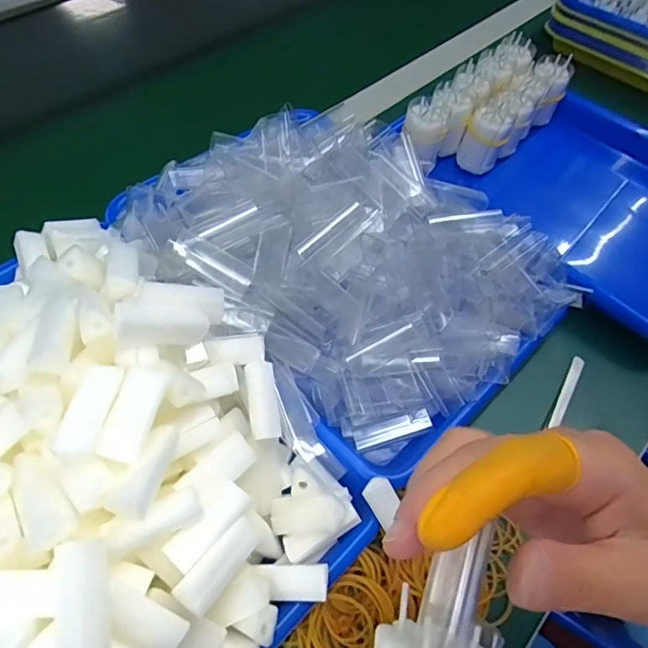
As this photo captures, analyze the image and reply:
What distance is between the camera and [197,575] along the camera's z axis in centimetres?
23.7

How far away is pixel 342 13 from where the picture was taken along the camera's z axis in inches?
64.79

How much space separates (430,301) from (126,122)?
1905mm

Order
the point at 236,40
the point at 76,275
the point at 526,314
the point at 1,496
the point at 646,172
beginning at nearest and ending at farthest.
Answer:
1. the point at 1,496
2. the point at 76,275
3. the point at 526,314
4. the point at 646,172
5. the point at 236,40

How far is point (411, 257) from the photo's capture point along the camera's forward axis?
36.8 centimetres

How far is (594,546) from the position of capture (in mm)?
178

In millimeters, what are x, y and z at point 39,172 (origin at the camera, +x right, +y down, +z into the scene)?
(-980, -522, 1751)

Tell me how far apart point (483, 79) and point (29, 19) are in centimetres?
167.8

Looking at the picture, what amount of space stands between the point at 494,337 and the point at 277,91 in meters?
1.754

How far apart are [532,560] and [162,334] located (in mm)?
197

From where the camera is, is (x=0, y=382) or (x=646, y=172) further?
(x=646, y=172)

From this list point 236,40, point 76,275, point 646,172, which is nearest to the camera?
point 76,275

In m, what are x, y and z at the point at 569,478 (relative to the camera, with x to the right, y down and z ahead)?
(0.082, 0.052, 0.169)

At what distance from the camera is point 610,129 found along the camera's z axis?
57.0 cm

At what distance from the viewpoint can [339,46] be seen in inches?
66.51

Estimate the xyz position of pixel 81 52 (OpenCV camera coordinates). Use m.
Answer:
(-0.828, -0.925, 1.730)

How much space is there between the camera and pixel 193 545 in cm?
24.4

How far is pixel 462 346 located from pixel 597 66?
593 millimetres

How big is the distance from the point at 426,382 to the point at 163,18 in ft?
6.703

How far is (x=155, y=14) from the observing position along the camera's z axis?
1.870m

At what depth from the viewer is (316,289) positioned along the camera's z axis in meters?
0.347

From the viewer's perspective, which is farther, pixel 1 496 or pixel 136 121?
pixel 136 121

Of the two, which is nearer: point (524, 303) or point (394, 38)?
point (524, 303)
